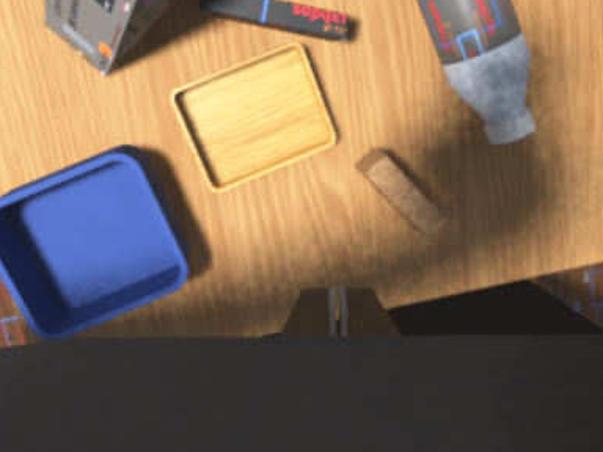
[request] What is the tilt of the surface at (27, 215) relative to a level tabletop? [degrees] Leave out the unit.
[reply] 0
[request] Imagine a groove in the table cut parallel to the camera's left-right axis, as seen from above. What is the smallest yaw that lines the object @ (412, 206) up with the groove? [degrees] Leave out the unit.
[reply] 46
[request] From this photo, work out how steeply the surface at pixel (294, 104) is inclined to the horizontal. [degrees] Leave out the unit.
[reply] 0
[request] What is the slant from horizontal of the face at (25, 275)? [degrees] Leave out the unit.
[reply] 90
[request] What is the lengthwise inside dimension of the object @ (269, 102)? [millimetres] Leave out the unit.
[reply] 83
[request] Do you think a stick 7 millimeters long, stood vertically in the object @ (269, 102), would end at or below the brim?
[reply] Yes.
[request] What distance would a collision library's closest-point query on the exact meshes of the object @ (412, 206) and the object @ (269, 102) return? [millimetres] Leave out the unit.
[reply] 25
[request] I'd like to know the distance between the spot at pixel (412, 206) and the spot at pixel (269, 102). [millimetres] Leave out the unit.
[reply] 114
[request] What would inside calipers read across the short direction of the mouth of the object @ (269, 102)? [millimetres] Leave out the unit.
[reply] 66
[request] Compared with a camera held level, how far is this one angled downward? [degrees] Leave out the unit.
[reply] 72
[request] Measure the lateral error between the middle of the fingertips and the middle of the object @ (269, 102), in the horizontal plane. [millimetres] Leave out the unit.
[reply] 10
